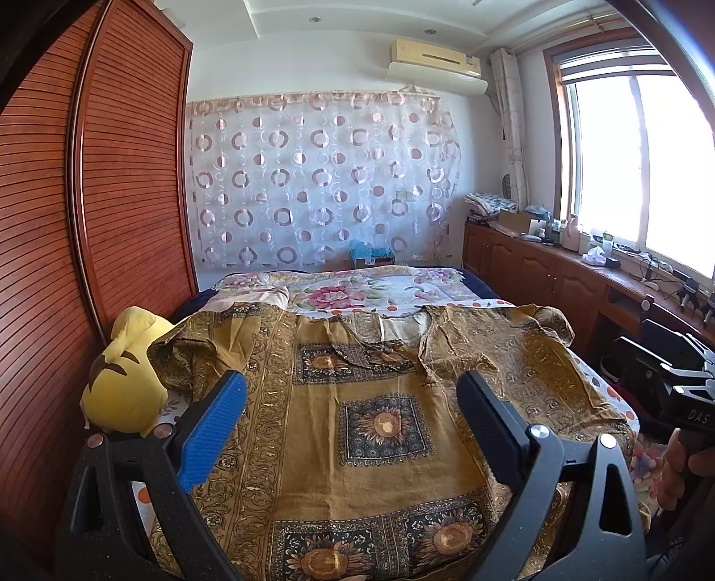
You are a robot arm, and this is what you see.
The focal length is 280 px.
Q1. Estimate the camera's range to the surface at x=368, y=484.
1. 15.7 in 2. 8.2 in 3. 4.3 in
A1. 2

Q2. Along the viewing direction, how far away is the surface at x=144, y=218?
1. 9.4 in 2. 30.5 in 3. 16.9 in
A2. 2

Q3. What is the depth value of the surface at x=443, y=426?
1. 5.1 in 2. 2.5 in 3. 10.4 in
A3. 3

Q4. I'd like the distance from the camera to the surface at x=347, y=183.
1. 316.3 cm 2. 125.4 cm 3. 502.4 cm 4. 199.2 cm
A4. 4

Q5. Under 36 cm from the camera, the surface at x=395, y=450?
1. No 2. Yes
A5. 2

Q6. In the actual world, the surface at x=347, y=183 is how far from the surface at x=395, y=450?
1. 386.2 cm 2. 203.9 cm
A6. 2

